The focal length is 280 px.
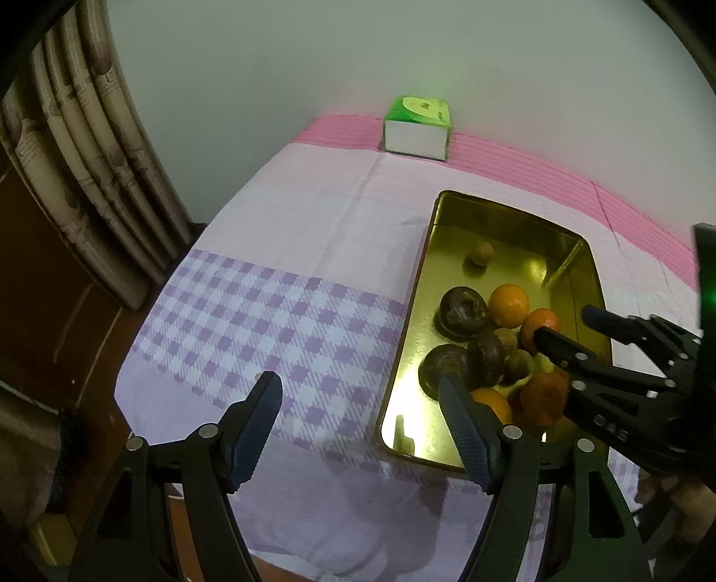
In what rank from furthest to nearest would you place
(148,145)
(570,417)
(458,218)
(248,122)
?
(148,145), (248,122), (458,218), (570,417)

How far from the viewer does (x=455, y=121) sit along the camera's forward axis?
39.2 centimetres

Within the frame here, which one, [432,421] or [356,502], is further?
[432,421]

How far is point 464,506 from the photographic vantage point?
5.68 inches

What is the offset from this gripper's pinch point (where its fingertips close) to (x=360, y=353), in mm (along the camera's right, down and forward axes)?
(2, 4, 78)

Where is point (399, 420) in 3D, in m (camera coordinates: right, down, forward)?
(0.029, 0.084, 0.181)

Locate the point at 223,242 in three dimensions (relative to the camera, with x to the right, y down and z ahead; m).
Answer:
(-0.152, -0.067, 0.276)

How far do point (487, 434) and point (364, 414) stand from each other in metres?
0.124

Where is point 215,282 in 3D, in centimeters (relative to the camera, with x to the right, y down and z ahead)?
(-14.3, -2.1, 24.9)

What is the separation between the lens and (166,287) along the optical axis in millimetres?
248

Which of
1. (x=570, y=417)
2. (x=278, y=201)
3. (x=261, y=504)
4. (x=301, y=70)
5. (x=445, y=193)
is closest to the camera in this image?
(x=570, y=417)

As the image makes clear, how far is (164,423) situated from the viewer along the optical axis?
0.177 metres

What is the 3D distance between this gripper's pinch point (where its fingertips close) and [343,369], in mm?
74

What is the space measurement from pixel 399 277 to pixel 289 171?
0.761 ft

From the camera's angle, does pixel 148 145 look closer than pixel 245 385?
No

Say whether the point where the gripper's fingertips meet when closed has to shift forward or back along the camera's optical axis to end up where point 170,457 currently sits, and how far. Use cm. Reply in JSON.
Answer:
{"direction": "back", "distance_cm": 6.9}

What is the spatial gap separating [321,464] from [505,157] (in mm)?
495

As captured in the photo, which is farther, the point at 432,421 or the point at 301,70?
the point at 301,70

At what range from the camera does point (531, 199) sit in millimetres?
311

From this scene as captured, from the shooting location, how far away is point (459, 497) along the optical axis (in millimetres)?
148

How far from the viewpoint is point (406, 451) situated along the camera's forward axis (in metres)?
0.170

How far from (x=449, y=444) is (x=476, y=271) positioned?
15.9 centimetres

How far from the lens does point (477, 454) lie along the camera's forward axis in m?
0.071

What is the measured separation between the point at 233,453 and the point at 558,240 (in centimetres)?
31.6

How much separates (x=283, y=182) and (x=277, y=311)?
19.6cm

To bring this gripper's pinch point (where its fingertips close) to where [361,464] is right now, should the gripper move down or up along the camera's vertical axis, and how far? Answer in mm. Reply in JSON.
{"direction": "down", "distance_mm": 76}

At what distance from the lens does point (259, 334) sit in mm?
219
